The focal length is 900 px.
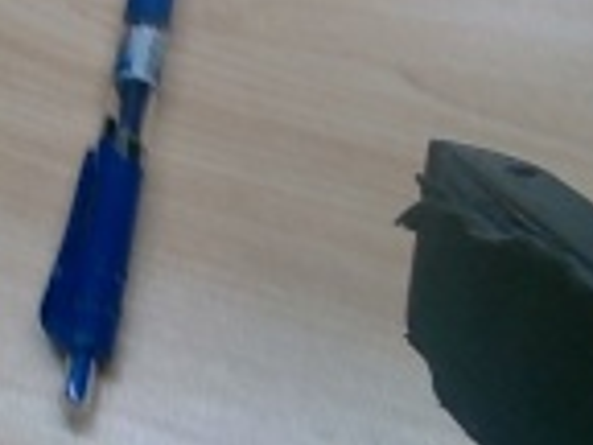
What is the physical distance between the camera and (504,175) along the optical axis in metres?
0.098

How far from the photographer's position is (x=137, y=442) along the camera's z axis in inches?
6.61

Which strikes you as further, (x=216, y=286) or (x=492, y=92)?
(x=492, y=92)

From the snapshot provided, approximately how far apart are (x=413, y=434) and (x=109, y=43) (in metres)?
0.115

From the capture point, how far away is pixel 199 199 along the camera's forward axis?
0.646 feet

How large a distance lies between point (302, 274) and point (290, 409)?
0.029m

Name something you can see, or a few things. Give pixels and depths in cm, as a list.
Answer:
- blue pen (121, 154): 19.3 cm

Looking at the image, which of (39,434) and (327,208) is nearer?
(39,434)

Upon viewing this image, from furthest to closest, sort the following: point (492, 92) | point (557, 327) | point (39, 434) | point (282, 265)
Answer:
point (492, 92) → point (282, 265) → point (39, 434) → point (557, 327)

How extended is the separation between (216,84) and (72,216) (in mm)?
51

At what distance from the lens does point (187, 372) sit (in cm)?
17.6

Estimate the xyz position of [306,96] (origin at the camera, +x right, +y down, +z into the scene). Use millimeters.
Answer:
(2, -29, 214)

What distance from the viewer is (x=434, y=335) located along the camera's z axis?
0.341 feet

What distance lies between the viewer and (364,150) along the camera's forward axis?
207 millimetres

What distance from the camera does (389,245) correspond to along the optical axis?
0.195 metres

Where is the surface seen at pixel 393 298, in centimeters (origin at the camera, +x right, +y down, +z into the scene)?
(1.8, 1.5, 18.8)

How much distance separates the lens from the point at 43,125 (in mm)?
205

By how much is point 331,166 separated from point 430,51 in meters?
0.042
